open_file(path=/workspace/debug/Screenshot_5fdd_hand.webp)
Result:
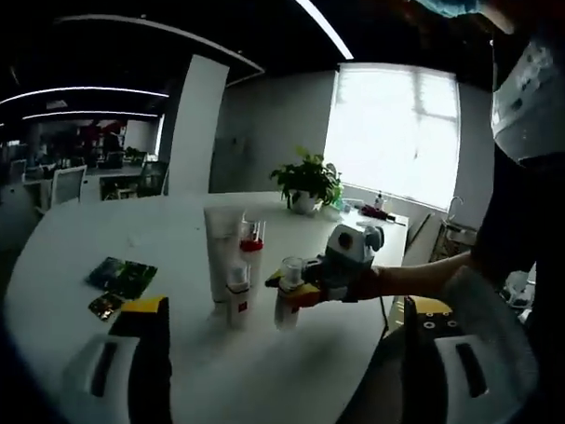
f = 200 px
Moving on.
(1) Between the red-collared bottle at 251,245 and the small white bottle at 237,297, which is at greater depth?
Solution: The red-collared bottle
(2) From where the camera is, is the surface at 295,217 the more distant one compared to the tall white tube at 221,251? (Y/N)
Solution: Y
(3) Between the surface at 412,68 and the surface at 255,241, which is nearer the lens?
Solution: The surface at 255,241
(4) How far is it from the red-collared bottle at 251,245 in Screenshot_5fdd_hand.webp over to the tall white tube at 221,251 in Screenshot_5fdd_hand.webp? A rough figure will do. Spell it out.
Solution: Five centimetres
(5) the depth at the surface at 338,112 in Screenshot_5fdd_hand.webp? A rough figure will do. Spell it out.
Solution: Two hundred forty centimetres
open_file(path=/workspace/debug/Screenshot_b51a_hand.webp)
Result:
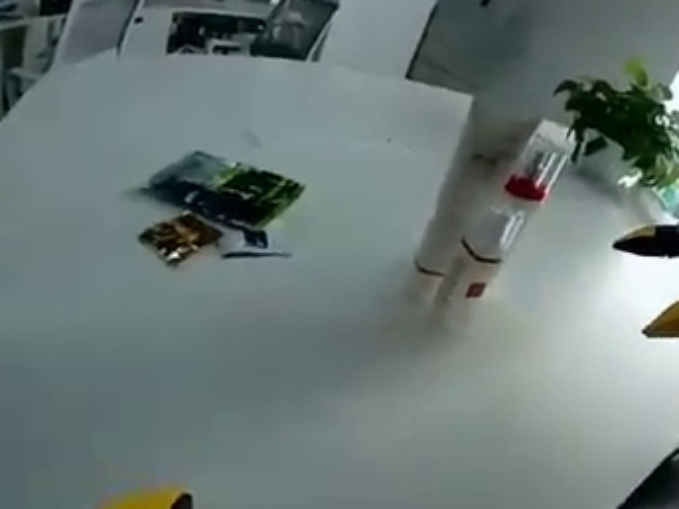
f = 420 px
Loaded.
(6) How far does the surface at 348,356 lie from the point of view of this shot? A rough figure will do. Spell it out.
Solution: Thirty centimetres
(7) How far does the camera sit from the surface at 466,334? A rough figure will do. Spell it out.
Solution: Thirty-four centimetres
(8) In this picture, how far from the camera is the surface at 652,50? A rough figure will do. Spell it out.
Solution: One hundred eighty-three centimetres
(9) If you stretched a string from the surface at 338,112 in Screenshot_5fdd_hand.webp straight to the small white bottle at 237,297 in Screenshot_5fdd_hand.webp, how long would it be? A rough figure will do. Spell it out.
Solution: Two hundred seventy-five centimetres
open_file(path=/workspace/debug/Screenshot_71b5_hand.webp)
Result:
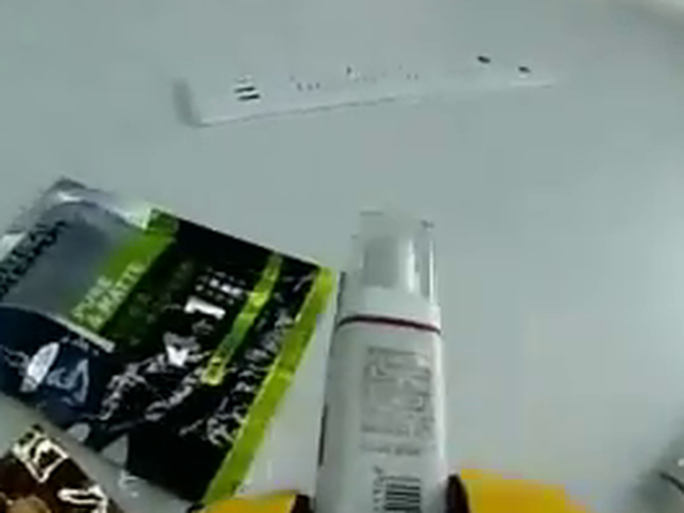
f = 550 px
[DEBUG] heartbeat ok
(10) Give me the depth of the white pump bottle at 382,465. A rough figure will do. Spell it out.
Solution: Eleven centimetres
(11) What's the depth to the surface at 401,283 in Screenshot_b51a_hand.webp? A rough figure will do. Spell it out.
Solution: Thirty-eight centimetres
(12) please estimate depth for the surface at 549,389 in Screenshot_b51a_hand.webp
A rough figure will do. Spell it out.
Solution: Thirty-one centimetres
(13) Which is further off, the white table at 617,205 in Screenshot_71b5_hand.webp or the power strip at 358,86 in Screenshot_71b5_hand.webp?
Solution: The power strip
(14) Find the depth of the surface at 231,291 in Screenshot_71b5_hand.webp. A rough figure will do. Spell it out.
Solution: Twenty-three centimetres
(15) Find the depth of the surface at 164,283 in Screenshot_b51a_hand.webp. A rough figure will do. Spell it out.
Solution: Thirty-two centimetres
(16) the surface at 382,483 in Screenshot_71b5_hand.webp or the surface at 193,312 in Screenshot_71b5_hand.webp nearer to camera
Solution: The surface at 382,483 in Screenshot_71b5_hand.webp
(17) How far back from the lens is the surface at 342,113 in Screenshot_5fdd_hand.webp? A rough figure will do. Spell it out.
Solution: Two hundred thirty-seven centimetres
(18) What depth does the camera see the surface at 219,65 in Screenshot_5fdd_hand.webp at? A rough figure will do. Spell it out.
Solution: Two hundred forty-three centimetres
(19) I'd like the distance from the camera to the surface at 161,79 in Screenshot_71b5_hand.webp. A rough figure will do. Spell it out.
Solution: Thirty-five centimetres
